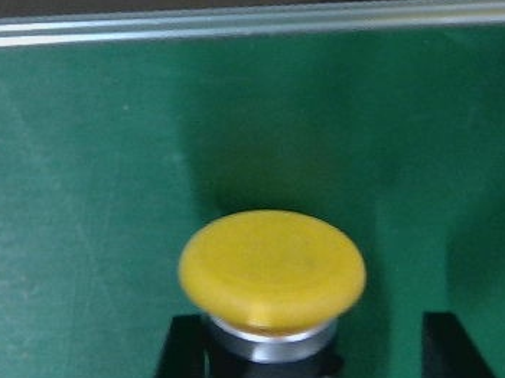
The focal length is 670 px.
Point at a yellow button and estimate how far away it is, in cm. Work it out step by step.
Position in the image: (270, 271)
Opposite edges: (179, 272), (364, 272)
Size in pixels = 364 - 179 = 185 px
Real size ≈ 3.9 cm
Depth = focal length × real size / size in pixels = 670 × 3.9 / 185 = 14.1 cm
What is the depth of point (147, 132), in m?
0.150
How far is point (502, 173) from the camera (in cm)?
15.6
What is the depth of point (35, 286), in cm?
16.3
